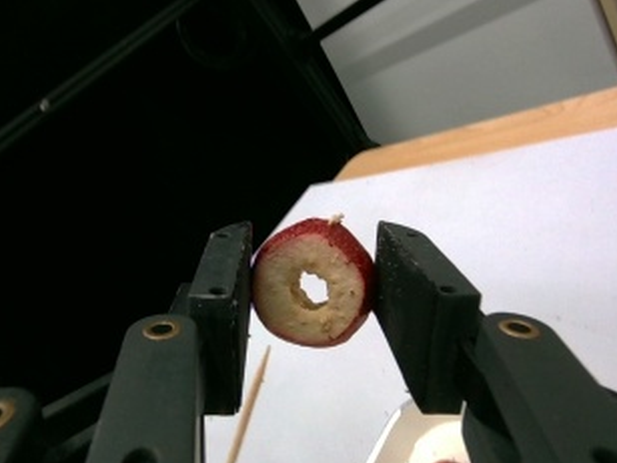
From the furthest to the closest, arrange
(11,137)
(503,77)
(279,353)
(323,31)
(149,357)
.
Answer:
(503,77)
(323,31)
(11,137)
(279,353)
(149,357)

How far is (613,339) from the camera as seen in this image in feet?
0.719

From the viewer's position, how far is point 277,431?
30.7 cm

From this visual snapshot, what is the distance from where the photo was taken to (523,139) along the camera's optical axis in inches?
16.62

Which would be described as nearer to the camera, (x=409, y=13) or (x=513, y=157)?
(x=513, y=157)

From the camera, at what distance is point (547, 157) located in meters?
0.355

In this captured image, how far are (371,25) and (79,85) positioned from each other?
1044mm

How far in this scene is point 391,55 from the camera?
1.654 metres

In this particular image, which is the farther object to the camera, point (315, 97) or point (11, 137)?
point (315, 97)

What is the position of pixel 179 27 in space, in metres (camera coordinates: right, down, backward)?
(-0.425, -0.672, -1.399)

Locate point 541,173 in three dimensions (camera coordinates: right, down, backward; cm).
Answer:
(17.7, -4.4, -34.4)

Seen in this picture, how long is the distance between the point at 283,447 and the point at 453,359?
0.254m

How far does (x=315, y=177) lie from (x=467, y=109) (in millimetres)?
605

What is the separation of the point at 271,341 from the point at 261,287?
0.322 meters

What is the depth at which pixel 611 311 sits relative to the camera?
23.0cm

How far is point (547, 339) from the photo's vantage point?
66 millimetres

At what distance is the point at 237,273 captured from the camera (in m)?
0.078

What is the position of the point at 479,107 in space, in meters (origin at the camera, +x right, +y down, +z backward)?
(0.606, -0.442, -1.591)

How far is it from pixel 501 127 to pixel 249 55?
1.261 meters

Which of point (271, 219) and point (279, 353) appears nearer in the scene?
point (279, 353)

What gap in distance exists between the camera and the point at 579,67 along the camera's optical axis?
1346 millimetres

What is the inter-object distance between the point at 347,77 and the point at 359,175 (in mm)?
1359

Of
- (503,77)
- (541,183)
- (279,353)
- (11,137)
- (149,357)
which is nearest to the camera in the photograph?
(149,357)
